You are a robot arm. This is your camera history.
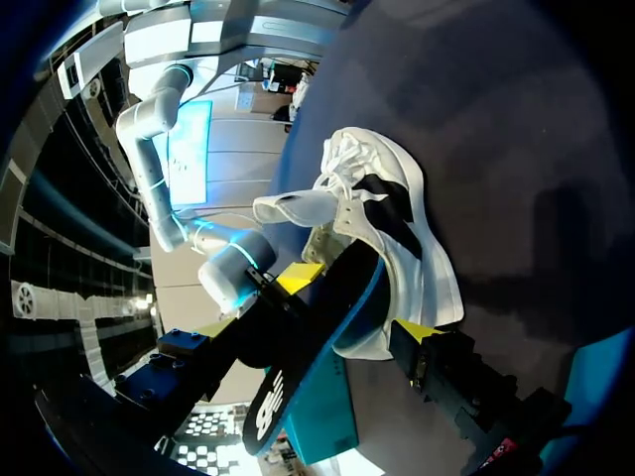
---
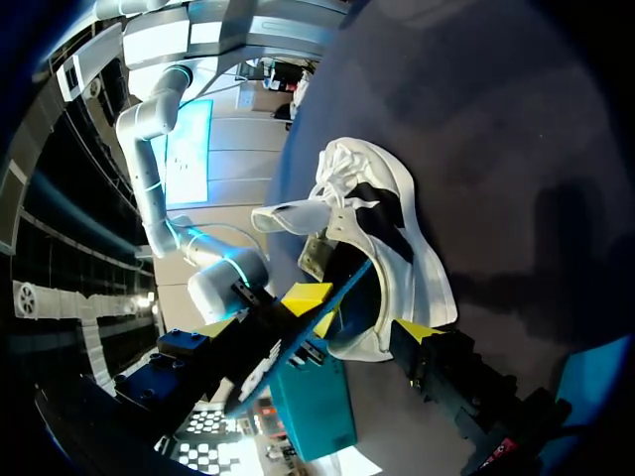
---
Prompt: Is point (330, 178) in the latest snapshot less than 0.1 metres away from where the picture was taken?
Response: No.

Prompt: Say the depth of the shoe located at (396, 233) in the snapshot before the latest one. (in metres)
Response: Somewhere near 0.164 metres.

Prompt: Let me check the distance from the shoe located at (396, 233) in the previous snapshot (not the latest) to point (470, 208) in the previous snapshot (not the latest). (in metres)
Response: Straight line: 0.081 metres.

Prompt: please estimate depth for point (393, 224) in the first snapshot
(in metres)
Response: That's 0.168 metres.

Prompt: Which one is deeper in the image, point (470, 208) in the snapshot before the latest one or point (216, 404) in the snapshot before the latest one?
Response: The more distant is point (216, 404) in the snapshot before the latest one.

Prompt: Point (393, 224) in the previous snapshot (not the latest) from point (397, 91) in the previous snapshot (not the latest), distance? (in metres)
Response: It comes to 0.193 metres.

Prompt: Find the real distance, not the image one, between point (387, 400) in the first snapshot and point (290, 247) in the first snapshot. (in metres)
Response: My estimate is 0.531 metres.

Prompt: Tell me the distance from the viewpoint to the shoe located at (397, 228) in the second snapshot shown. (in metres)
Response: The camera is 0.180 metres from the shoe located at (397, 228) in the second snapshot shown.

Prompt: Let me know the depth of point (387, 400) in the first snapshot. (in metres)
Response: I'd estimate 0.258 metres.

